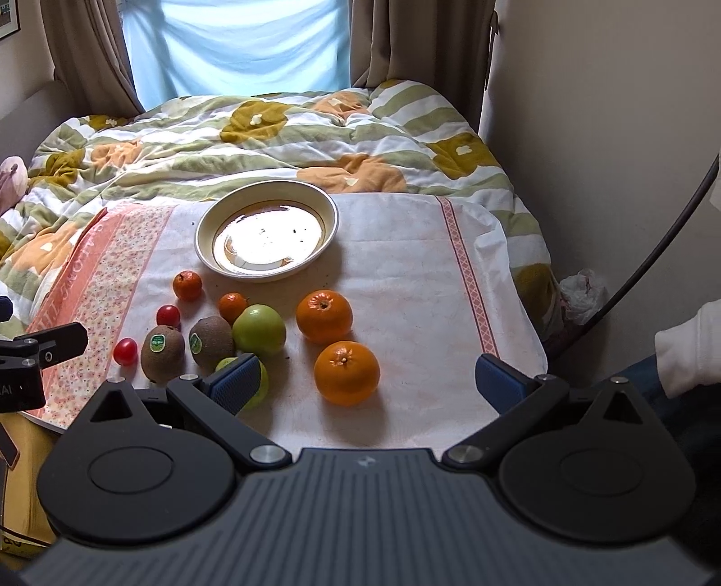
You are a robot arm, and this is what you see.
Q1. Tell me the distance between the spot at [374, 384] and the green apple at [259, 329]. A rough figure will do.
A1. 125 millimeters

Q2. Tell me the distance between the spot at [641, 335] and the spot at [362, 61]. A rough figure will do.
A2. 1409 millimeters

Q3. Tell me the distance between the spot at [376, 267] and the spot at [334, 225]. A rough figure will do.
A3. 78 millimeters

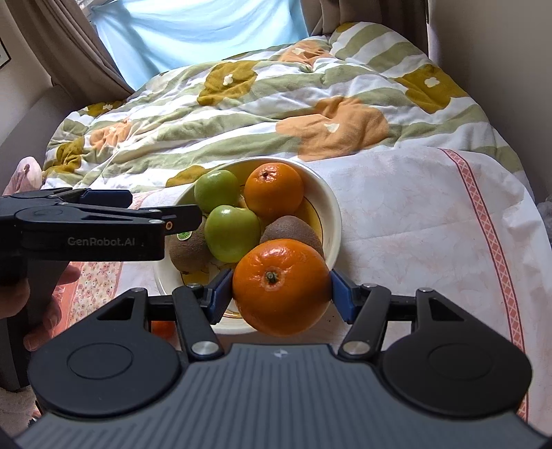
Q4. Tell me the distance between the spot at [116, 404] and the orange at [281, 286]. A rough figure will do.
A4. 89 millimeters

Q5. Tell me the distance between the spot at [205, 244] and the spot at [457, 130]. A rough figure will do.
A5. 582 millimeters

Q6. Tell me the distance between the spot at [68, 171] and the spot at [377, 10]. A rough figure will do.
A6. 1554 millimeters

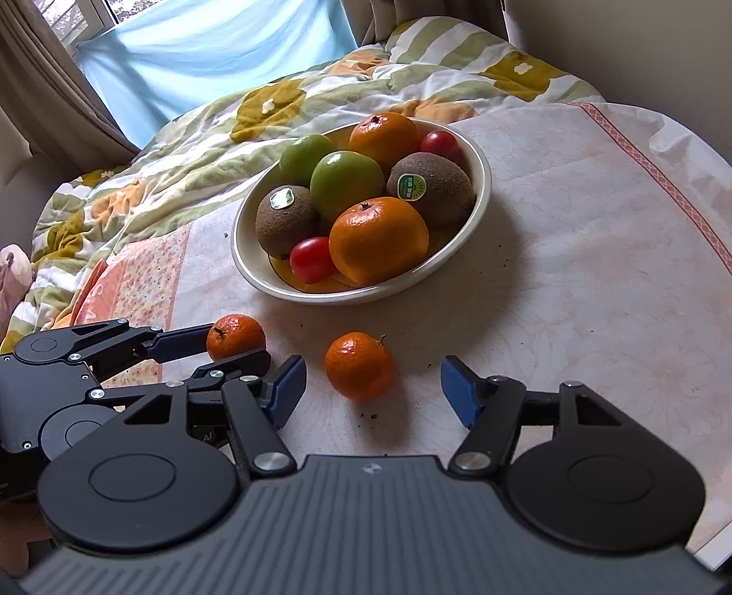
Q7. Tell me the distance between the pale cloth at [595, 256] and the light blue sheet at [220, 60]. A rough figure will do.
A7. 1564 millimeters

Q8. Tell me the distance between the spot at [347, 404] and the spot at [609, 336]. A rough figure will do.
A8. 160 millimeters

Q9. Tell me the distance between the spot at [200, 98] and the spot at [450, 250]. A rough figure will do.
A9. 1564 millimeters

